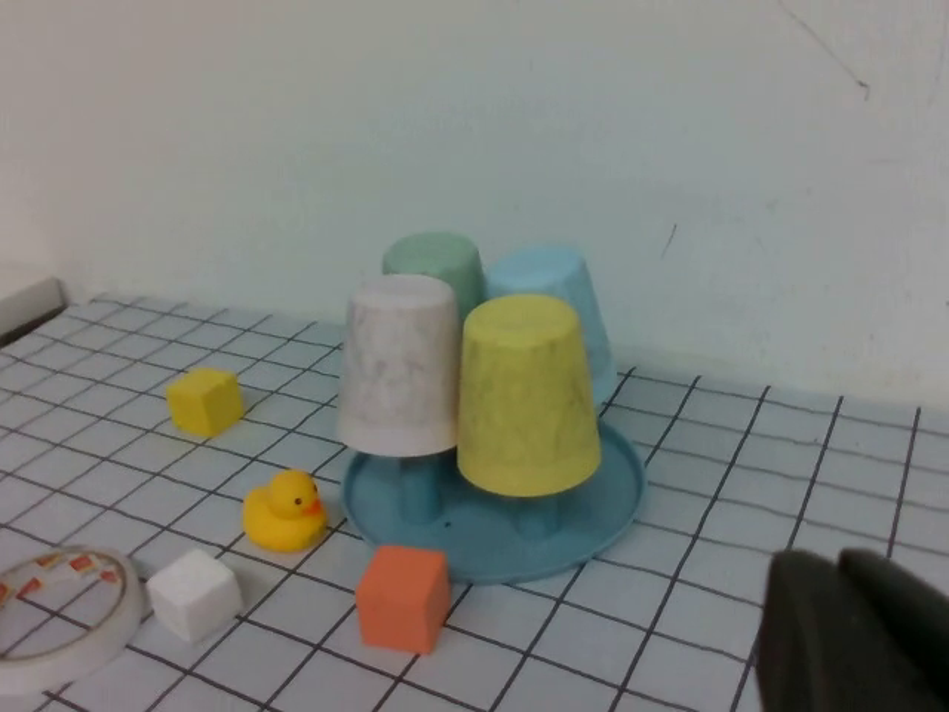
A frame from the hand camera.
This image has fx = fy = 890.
Is the measured width of the yellow cup at 528,438 below 3 centimeters? Answer: nope
what move in the camera's directions, left/right, up/down and forward/back, gets the light blue cup at 552,270 to where the yellow cup at 528,438 is? In cm, please. Answer: 1.6 centimeters to the left, 8.0 centimeters down, 6.1 centimeters back
